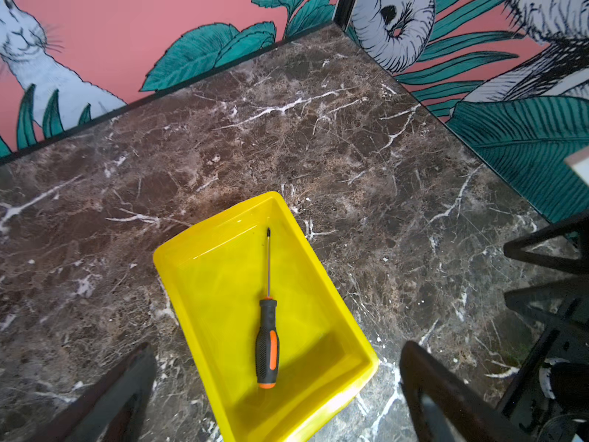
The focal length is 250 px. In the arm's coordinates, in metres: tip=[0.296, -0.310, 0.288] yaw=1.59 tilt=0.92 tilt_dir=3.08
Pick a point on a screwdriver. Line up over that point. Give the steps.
Screwdriver: pixel (267, 338)
Going straight down, the gripper lands at: (254, 348)
Gap right in the picture ~ 0.015 m
Gap up in the picture ~ 0.011 m
Picture right, in the arm's axes = (cos(yaw), sin(yaw)) = (cos(1.59), sin(1.59)) = (-0.019, 1.000)
Picture up, in the arm's axes = (-sin(yaw), cos(yaw)) = (-1.000, -0.019)
Move = gap right * picture right + gap up * picture up = 0.015 * (-0.019, 1.000) + 0.011 * (-1.000, -0.019) = (-0.011, 0.015) m
New position = tip + move = (0.296, -0.310) + (-0.011, 0.015) = (0.285, -0.295) m
Length of the move = sqrt((-0.011)**2 + 0.015**2) = 0.019 m
Lined up already (within 0.02 m)? 0.019 < 0.02, so yes
